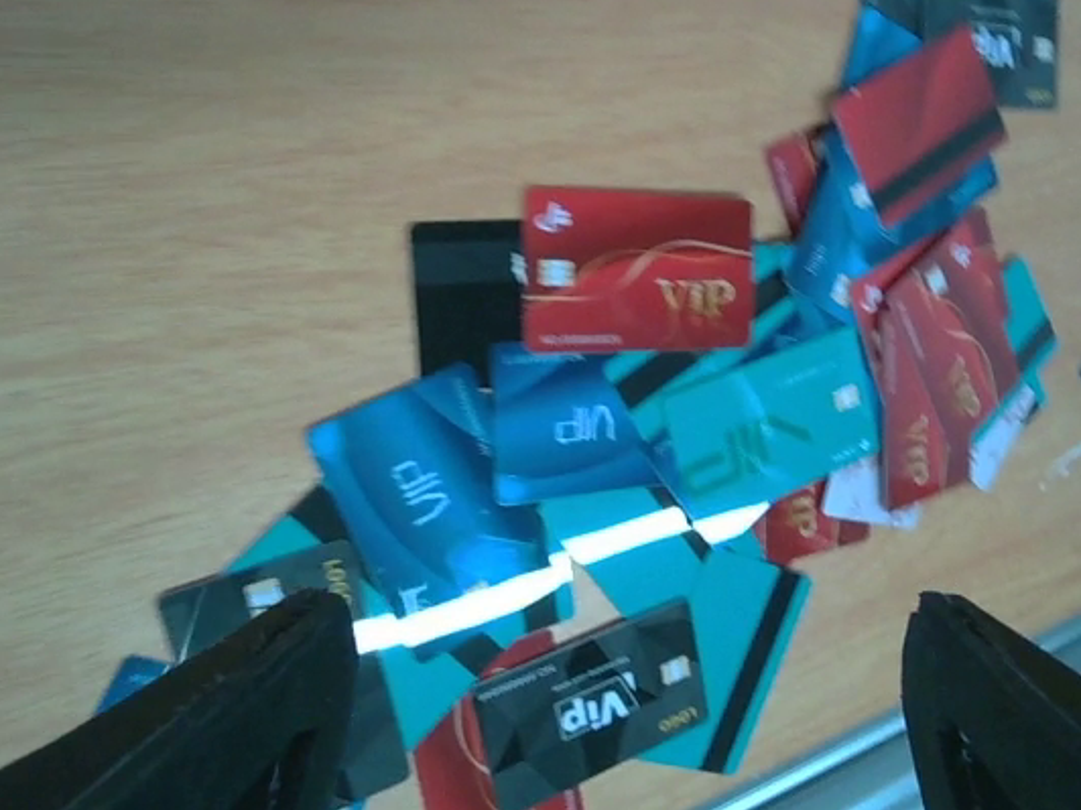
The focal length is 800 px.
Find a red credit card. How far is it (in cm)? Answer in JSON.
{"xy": [632, 268], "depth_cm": 27.3}
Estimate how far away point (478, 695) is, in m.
0.266
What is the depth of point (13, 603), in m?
0.208
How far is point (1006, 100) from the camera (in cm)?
34.3
